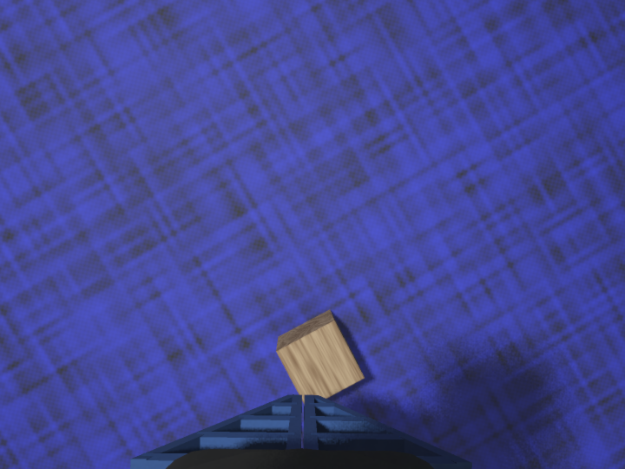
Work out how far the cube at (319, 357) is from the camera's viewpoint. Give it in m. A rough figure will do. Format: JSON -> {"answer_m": 0.23}
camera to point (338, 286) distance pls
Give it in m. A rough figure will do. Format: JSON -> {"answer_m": 0.26}
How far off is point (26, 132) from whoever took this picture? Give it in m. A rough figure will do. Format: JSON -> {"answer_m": 0.25}
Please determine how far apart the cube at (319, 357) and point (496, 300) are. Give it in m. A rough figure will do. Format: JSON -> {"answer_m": 0.10}
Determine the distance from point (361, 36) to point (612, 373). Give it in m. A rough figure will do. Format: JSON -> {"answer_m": 0.22}
